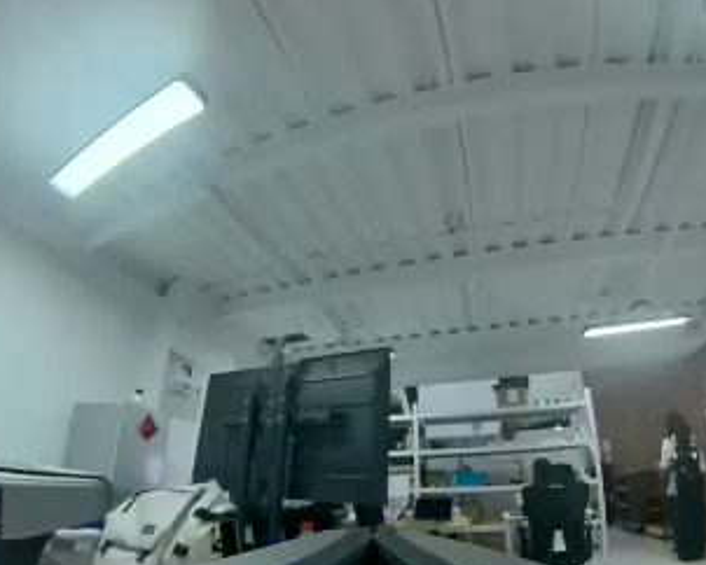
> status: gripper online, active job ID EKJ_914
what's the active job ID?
The active job ID is EKJ_914.
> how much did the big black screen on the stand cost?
Can't tell its price from a photo.
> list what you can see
Ceiling lights, a large black screen on a stand, a white bag, a grey cabinet with a red diamond label, white shelving, a black chair, a blue box and a person at the right.
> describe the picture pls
It's a tilted-up view of a workshop or lab-like room with a white ribbed ceiling and bright lights, a large dark screen seen from behind, shelves and a chair further back, and the gripper's dark tips at the bottom edge.
> Depth estimate for the spot at pixel (417,309), please. (Unit: m)
4.05
> camera-to-spot at pixel (143,307) minus camera-to-spot at pixel (78,246)? (Unit: m)
0.50
> Need to know the nearer one: the spot at pixel (466,274) or the spot at pixel (426,192).
spot at pixel (426,192)
> Of the two, the backpack at (167,524) and the spot at pixel (459,344), which one is farther back?
spot at pixel (459,344)
